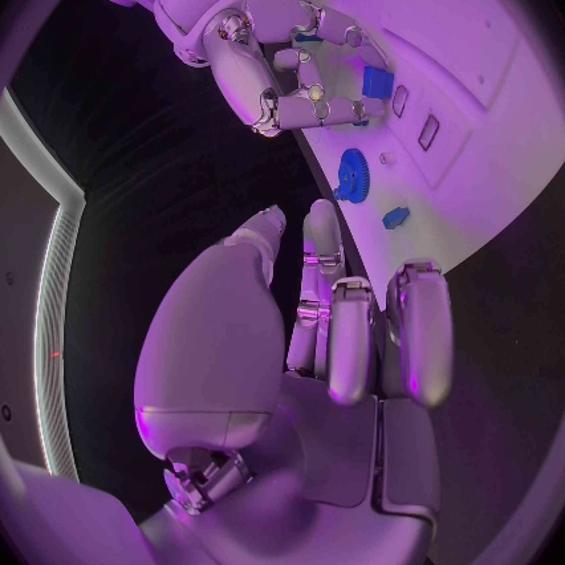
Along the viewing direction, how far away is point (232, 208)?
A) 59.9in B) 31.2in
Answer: B)
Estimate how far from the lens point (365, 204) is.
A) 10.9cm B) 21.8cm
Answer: B)
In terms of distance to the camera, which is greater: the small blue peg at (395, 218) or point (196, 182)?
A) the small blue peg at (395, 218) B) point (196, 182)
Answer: B)
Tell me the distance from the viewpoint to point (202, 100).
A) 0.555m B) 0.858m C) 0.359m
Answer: B)
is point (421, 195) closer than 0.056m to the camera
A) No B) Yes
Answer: A)
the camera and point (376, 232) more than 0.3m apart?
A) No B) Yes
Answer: A)
